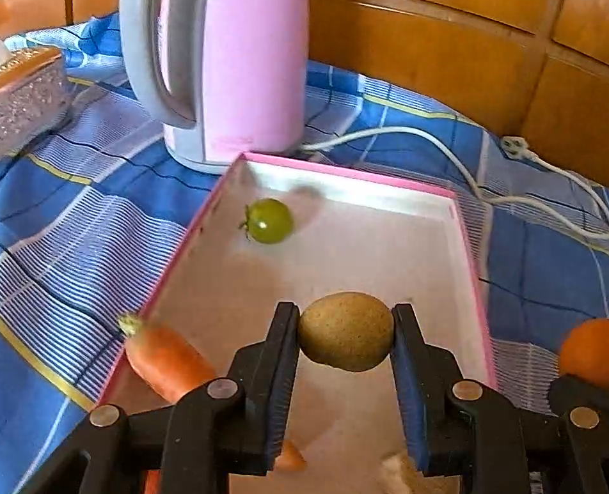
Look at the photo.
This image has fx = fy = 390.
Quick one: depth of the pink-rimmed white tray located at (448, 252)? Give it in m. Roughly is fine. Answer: I'd estimate 0.28 m.
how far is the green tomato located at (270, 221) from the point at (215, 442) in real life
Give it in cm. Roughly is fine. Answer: About 20 cm apart.
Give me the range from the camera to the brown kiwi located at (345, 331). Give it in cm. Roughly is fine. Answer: Roughly 10 cm from the viewpoint.
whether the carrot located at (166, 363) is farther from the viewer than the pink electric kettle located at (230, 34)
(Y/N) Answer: N.
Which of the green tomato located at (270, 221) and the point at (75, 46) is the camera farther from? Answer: The point at (75, 46) is the farther one.
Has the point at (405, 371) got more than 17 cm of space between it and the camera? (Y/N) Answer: N.
